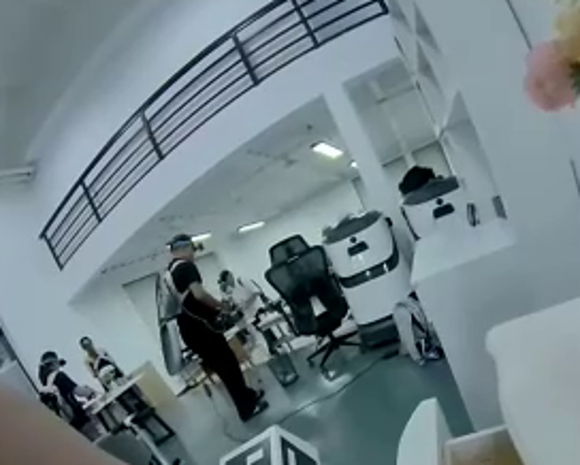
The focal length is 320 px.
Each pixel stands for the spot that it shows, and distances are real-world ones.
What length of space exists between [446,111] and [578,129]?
0.66 m

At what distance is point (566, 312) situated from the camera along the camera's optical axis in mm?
338

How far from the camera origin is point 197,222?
490.7 centimetres

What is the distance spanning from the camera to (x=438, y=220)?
231.2cm

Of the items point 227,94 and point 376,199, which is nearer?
point 376,199

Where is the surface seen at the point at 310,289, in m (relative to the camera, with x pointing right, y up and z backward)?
(0.156, -0.452, -2.649)

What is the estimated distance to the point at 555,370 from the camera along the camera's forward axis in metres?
0.25

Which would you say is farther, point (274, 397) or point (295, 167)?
point (295, 167)

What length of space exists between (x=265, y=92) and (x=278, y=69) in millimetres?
265

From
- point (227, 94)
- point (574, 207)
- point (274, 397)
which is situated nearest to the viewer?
point (574, 207)

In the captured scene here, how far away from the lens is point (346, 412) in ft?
5.96

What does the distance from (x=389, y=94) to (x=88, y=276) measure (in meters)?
4.83

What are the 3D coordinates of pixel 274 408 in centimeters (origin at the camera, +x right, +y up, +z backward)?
(-19.7, -143.4, -245.9)

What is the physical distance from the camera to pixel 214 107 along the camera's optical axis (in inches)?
151.05

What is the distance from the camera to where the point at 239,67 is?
367.4cm

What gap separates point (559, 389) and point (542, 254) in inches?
31.30

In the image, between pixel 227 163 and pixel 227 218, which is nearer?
pixel 227 163

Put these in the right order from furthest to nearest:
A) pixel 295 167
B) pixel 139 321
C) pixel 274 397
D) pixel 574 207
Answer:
pixel 139 321, pixel 295 167, pixel 274 397, pixel 574 207

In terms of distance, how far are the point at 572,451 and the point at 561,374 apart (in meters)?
0.11

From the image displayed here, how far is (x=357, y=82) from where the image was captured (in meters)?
3.27

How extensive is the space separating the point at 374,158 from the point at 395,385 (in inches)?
85.08

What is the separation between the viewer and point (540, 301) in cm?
82.7

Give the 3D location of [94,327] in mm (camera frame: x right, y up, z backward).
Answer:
(-3215, -1295, -4991)
